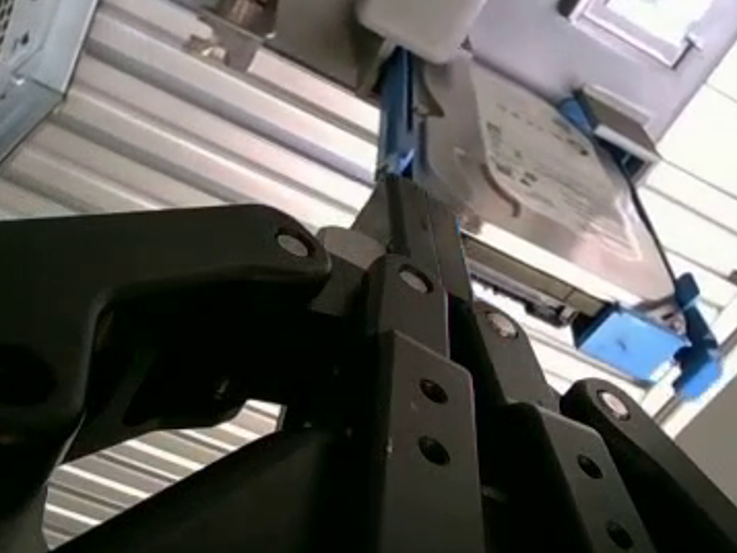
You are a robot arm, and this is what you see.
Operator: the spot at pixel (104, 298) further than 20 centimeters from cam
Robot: No.
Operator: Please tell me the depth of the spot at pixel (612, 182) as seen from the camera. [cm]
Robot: Roughly 31.3 centimeters.
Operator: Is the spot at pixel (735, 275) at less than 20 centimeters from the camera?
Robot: No.
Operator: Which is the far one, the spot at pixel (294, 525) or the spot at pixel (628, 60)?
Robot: The spot at pixel (628, 60).
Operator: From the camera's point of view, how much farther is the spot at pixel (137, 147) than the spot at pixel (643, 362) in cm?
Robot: Roughly 13.6 centimeters.
